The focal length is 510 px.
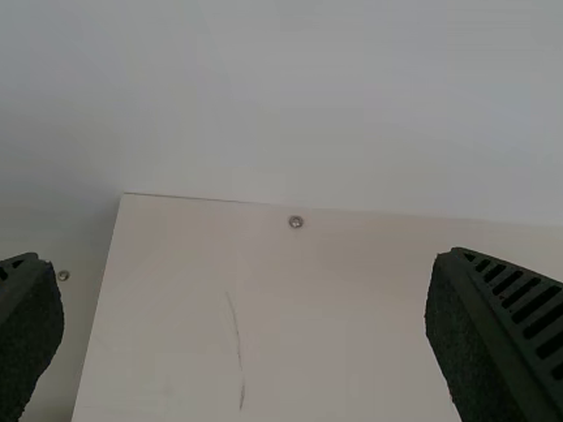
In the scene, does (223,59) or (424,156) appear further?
(424,156)

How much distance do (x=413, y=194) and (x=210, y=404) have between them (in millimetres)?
267

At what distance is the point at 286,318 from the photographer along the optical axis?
1.446 feet

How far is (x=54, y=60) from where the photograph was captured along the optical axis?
366mm

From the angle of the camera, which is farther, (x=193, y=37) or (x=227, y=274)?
(x=227, y=274)

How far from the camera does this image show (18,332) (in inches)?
3.70

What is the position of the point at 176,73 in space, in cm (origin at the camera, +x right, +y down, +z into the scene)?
(-7.7, -10.1, 37.5)

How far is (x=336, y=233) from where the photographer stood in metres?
0.497

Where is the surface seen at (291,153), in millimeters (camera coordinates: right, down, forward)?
(8, -50, 444)

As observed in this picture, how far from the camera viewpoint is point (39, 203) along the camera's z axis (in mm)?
508

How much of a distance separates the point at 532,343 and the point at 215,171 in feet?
1.313

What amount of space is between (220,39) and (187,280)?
20.9cm

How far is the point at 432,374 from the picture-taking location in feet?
1.403

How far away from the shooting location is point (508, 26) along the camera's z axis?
343 millimetres

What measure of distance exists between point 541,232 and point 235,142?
0.335m

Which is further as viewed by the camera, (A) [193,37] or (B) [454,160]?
(B) [454,160]

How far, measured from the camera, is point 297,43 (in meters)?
0.354

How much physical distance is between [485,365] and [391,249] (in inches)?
16.42

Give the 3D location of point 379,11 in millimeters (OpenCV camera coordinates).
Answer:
(64, -131, 334)

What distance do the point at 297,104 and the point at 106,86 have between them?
14.7 cm

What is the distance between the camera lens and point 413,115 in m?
0.408
